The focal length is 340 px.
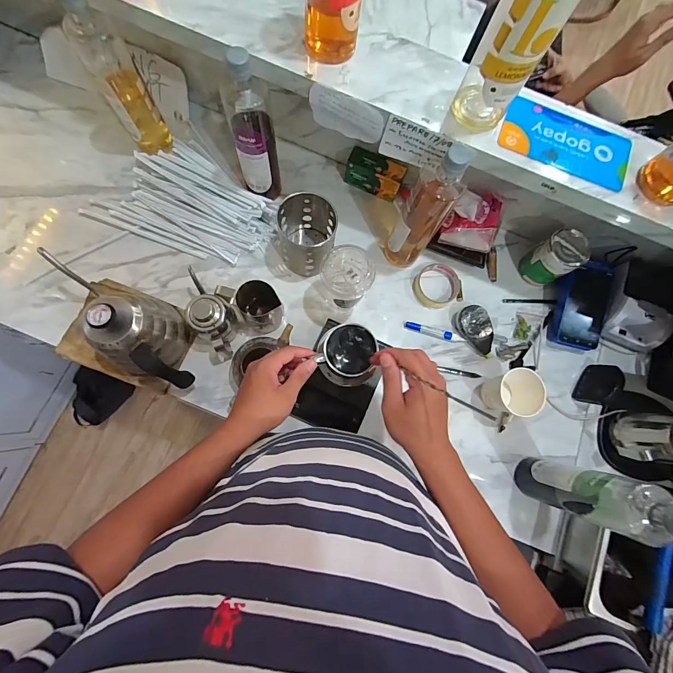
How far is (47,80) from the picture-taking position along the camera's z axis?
0.711 meters

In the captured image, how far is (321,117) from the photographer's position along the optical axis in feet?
1.643

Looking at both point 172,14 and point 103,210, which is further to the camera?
point 103,210

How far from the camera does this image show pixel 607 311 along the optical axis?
25.29 inches

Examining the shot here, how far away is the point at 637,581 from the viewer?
0.525 meters

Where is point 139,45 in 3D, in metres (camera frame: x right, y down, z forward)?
(-0.350, -0.517, 0.602)

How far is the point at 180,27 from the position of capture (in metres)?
0.466

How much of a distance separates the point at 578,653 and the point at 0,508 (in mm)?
1716

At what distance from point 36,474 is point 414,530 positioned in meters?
1.626

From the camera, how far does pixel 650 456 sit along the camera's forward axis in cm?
52.8

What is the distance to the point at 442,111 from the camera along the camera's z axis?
464 millimetres

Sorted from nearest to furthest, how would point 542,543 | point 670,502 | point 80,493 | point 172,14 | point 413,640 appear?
point 413,640 → point 670,502 → point 172,14 → point 542,543 → point 80,493

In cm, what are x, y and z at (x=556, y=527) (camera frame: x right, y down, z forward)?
(38.3, 33.2, 59.1)

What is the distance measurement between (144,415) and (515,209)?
148.1cm

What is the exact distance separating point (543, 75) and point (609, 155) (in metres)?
0.710

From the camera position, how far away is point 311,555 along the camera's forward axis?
22.7cm

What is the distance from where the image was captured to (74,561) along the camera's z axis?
12.31 inches

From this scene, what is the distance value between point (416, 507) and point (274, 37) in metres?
0.604

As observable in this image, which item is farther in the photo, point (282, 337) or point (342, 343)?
point (282, 337)

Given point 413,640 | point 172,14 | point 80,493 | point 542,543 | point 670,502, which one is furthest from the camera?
point 80,493

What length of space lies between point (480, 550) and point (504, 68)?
1.715ft

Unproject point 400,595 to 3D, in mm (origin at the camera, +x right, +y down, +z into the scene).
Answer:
(40, 161, 212)

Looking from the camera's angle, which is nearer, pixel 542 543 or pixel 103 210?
pixel 542 543
